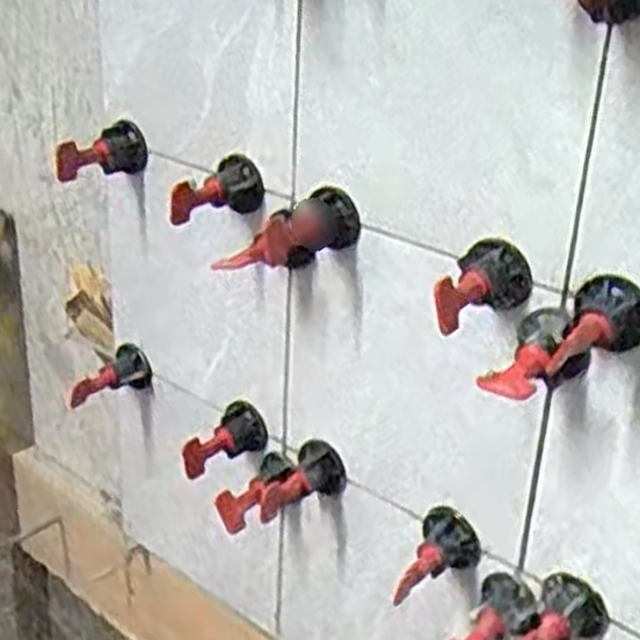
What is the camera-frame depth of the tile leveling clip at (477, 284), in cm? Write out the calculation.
Edges: (433, 301), (529, 263)
Real size across the view ≈ 4.2 cm
Apparent size = √((529 − 433)² + (301 − 263)²) = 103 px
Focal length ≈ 910 px
Depth = focal length × real size ÷ apparent size = 910 × 4.2 ÷ 103 = 37.1 cm
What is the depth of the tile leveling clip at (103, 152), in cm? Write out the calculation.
Edges: (54, 157), (147, 145)
Real size across the view ≈ 5.3 cm
Apparent size = √((147 − 54)² + (157 − 145)²) = 94 px
Depth = focal length × real size ÷ apparent size = 910 × 5.3 ÷ 94 = 51.3 cm
